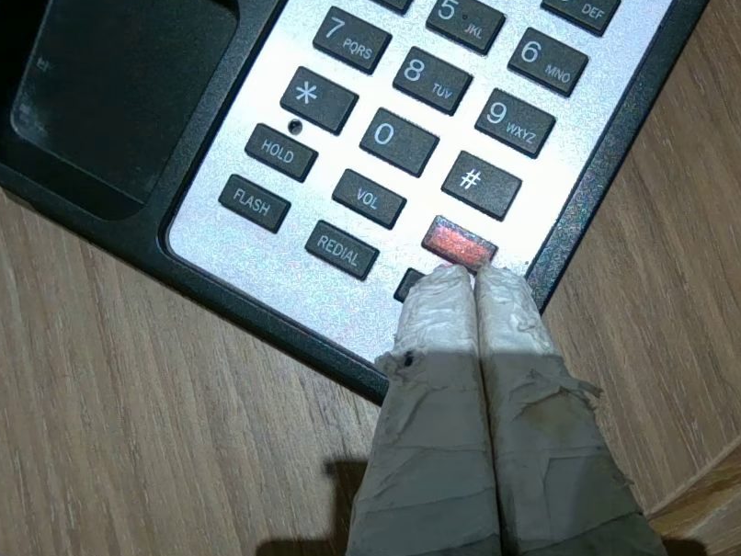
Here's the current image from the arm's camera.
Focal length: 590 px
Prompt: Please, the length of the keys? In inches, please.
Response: 0.6 in

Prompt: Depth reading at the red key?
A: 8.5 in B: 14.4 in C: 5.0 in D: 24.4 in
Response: C

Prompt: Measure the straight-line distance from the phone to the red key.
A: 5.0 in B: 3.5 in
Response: B

